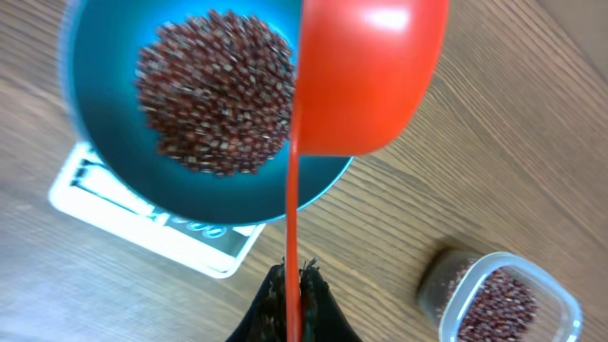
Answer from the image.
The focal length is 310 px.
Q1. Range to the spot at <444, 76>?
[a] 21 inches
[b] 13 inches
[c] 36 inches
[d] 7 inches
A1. [b]

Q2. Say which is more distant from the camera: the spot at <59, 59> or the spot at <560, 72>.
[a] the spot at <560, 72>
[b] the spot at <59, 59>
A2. [a]

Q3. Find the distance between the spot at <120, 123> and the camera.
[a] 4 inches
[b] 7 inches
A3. [b]

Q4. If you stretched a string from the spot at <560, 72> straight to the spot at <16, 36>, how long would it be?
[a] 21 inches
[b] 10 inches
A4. [a]

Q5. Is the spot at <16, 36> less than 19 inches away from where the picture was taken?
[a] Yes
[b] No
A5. [a]

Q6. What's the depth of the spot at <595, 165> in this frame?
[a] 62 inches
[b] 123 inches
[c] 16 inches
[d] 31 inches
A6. [c]

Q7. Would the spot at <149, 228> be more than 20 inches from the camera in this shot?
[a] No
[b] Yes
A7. [a]

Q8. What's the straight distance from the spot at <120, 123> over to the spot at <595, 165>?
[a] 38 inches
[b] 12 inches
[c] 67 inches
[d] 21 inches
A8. [d]

